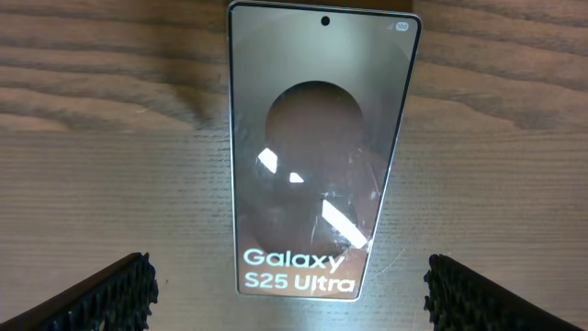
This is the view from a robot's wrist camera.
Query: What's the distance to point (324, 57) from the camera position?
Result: Depth: 12.1cm.
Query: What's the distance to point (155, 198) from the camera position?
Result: Depth: 16.0cm.
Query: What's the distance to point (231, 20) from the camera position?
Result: Depth: 11.6cm.
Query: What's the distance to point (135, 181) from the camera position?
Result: Depth: 15.5cm.
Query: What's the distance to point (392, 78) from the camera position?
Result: Depth: 12.6cm.
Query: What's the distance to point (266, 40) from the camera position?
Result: Depth: 11.8cm.
